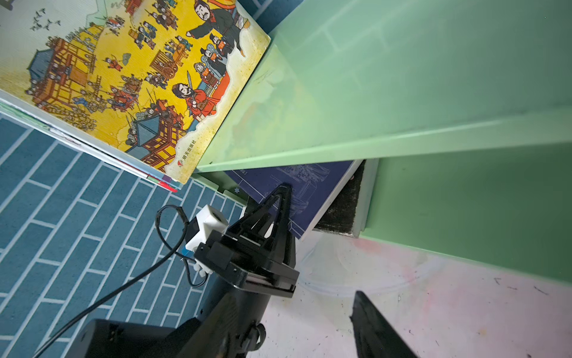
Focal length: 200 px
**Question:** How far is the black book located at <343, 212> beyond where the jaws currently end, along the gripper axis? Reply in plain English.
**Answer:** Around 12.0 cm to go.

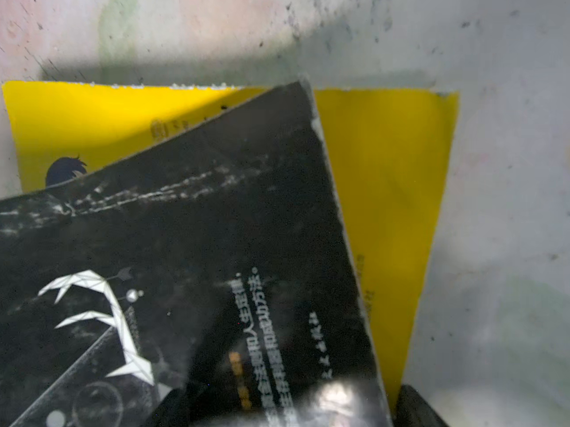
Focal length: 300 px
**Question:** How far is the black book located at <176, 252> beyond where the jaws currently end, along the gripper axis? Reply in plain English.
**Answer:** Around 1.4 cm to go.

